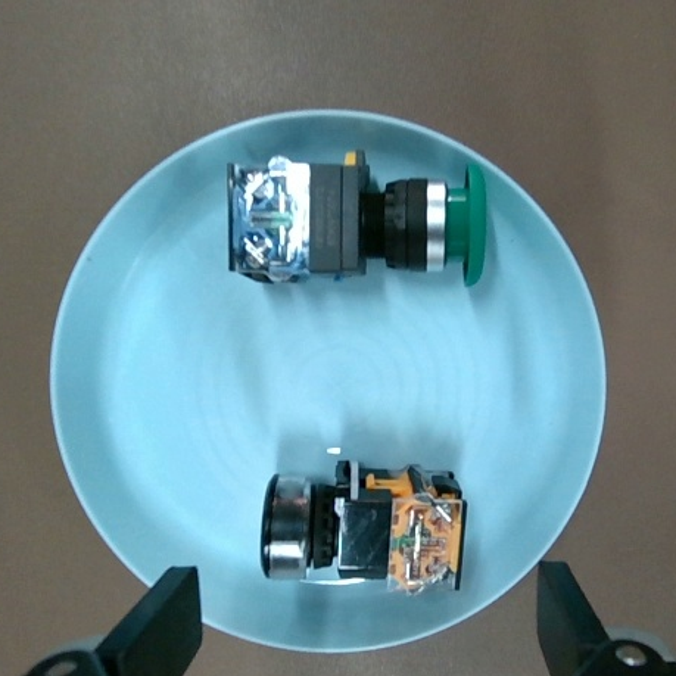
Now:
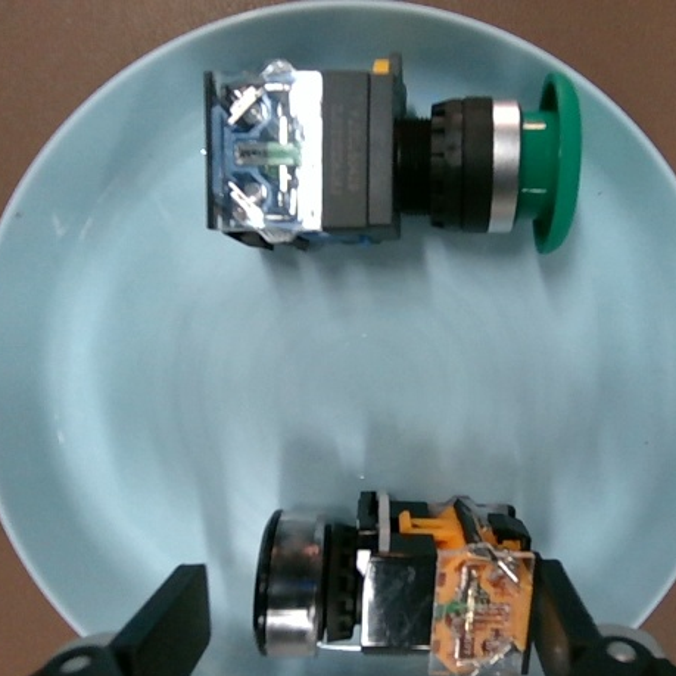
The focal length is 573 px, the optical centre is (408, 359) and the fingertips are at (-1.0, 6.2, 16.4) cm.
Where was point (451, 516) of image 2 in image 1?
[404, 477]
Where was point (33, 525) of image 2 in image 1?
[92, 482]
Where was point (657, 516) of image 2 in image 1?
[556, 475]
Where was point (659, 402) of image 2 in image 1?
[556, 393]
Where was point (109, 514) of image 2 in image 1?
[145, 477]
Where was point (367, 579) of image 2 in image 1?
[342, 519]
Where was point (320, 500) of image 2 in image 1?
[307, 467]
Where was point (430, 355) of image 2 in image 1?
[389, 359]
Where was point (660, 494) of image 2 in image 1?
[558, 459]
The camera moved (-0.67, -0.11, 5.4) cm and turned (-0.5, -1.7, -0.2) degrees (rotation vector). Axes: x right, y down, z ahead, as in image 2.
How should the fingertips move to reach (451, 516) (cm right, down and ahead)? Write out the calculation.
Same point in image 1: (404, 477)
Lens distortion: small
Corrected for the turn = (404, 477) rotated by (0.5, 1.7, 0.2) degrees = (421, 472)
Shift in y = 472 - 516 = -44 px
Pixels from centre = 472 - 359 = 113 px
Depth = (focal length · move down - pixels from centre · move ahead) / shift = (573 · (-0.11) - 113 · 5.4) / (-44) = (-63.03 - 610.2) / (-44) = -673.23 / (-44) = 15.3 cm
Right of the camera = (x - centre x) · depth / focal length = (451 - 408) · 15.3 / 573 = 1.1 cm
Down from the camera = (y - centre y) · depth / focal length = (516 - 359) · 15.3 / 573 = 4.2 cm
From the fingertips = (right, down, depth) - fingertips = (1.1, 4.2, 15.3) - (-1.0, 6.2, 16.4) = (2.1, -2.0, -1.1) cm
Would the fingertips close on that exact spot? no
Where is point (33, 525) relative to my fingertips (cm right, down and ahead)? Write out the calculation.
Same point in image 1: (92, 482)
Lens distortion: small
Corrected for the turn = (92, 482) rotated by (0.5, 1.7, 0.2) degrees = (114, 474)
Shift in x = 114 - 33 = 81 px
Pixels from centre = 114 - 408 = -294 px
Depth = (focal length · move right - pixels from centre · move ahead) / shift = (573 · (-0.67) - (-294) · 5.4) / 81 = (-383.91 - (-1587.6)) / 81 = 1203.69 / 81 = 14.9 cm
Right of the camera ≈ -9.9 cm
Down from the camera ≈ 4.4 cm
From the fingertips = (right, down, depth) - fingertips = (-9.9, 4.4, 14.9) - (-1.0, 6.2, 16.4) = (-8.9, -1.8, -1.5) cm
Would the fingertips close on that exact spot? no
